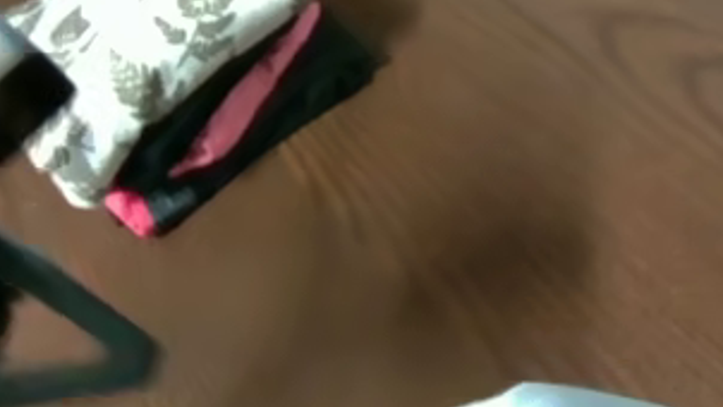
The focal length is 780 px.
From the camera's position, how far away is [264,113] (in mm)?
622

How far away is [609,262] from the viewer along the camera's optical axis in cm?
45.7

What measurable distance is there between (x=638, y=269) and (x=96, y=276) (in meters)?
0.405

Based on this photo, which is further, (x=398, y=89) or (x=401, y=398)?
(x=398, y=89)

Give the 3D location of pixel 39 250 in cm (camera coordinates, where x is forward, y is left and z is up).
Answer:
(67.7, 25.0, -3.7)

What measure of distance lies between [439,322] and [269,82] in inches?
9.57

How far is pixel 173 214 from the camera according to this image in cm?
62.0

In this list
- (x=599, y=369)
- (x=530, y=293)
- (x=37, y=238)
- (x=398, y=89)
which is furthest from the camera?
(x=37, y=238)

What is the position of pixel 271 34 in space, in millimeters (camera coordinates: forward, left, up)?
(601, 63, 125)

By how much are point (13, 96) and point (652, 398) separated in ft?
1.067

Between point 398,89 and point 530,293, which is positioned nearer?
point 530,293

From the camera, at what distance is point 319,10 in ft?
2.101

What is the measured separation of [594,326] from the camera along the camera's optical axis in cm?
43.7

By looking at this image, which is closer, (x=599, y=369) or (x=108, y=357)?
(x=108, y=357)

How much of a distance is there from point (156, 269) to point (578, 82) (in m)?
0.339

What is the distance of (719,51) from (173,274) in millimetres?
425

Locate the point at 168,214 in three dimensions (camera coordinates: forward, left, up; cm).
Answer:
(62.0, 13.9, -0.8)

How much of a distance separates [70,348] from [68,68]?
197 mm

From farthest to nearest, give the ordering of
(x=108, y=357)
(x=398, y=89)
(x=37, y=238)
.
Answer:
(x=37, y=238) → (x=398, y=89) → (x=108, y=357)

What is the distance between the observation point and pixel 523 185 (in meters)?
0.517

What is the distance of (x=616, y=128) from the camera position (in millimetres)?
513

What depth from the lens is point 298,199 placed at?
593 millimetres

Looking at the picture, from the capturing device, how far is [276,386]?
1.658ft
